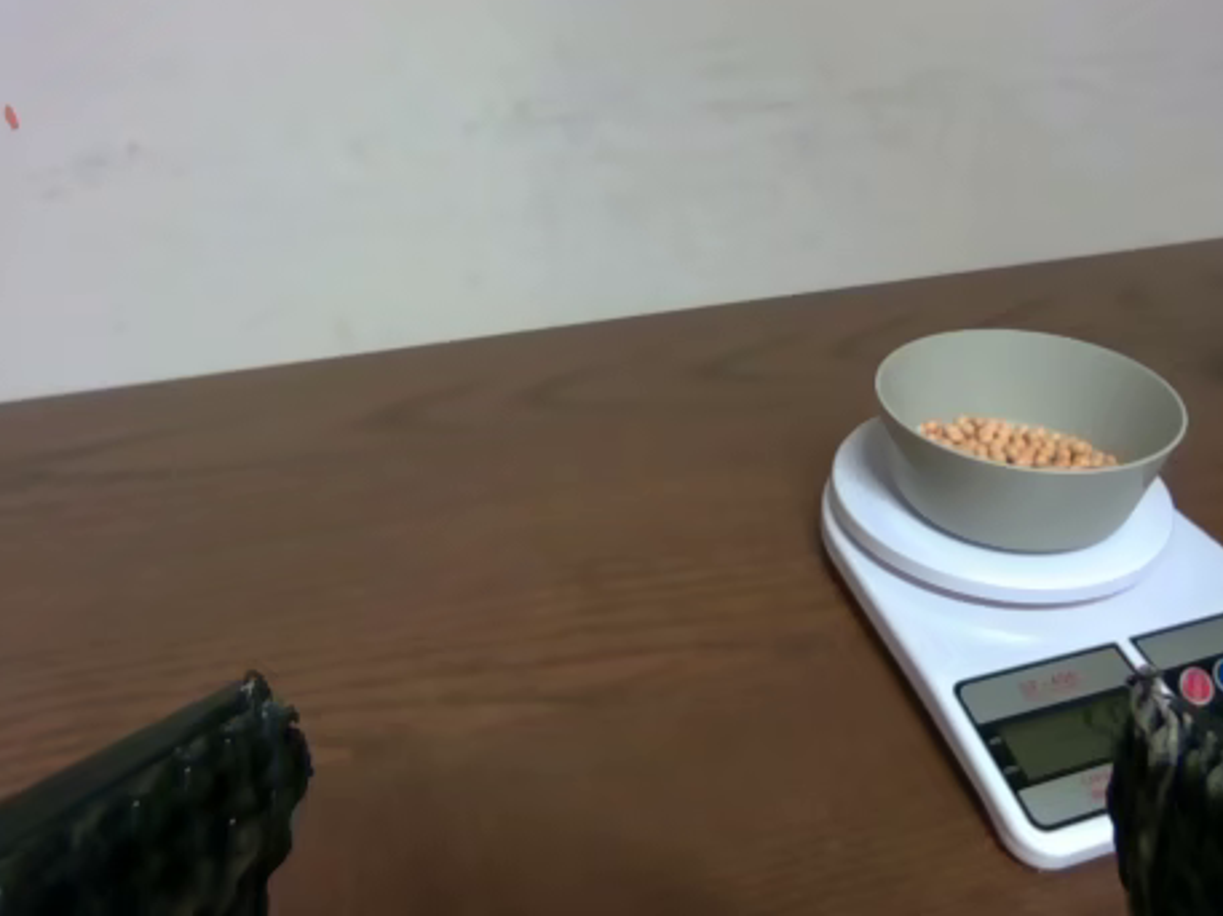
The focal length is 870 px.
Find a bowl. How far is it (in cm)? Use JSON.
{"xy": [1012, 376], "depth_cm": 39.9}
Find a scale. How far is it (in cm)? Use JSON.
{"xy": [1018, 633], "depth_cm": 31.7}
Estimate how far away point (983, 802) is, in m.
0.272
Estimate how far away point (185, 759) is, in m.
0.079
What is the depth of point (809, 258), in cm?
65.6
